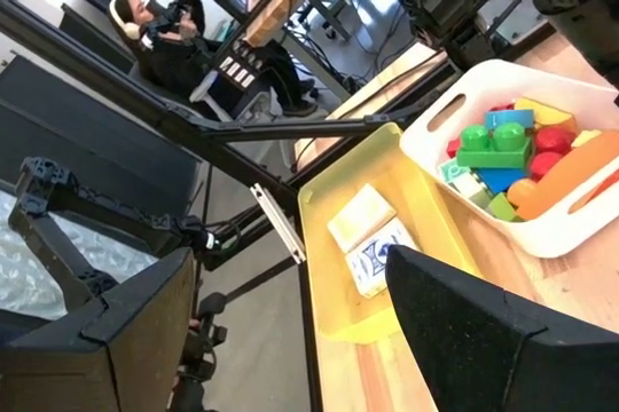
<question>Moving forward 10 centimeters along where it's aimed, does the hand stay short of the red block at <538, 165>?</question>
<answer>yes</answer>
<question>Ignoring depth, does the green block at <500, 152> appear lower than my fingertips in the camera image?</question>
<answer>no</answer>
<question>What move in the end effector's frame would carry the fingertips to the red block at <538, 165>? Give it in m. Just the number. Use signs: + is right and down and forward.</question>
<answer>[0.256, 0.036, 0.253]</answer>
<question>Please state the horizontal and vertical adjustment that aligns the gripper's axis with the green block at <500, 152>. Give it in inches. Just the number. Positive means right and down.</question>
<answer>[9.1, 1.1]</answer>
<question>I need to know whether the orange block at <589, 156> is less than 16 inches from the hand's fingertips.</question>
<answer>yes</answer>
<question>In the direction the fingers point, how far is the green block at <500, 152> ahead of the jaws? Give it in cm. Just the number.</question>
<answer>27.8</answer>
